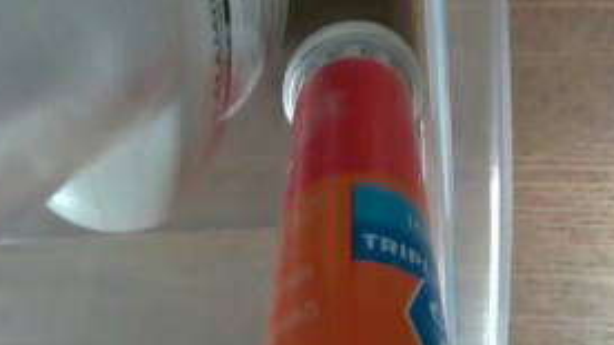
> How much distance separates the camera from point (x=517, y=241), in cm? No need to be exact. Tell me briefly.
Close to 21cm.
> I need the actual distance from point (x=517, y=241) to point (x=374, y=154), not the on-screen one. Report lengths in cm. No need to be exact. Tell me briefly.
approx 10cm
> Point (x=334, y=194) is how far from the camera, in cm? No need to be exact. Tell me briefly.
Maybe 11cm.
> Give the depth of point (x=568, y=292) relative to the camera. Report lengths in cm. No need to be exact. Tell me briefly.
I'd estimate 21cm.
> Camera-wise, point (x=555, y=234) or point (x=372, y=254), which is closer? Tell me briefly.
That would be point (x=372, y=254).
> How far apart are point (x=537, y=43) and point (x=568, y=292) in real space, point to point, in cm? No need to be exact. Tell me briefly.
I get 7cm.
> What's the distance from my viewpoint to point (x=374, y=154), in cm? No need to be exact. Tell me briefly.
The camera is 12cm from point (x=374, y=154).
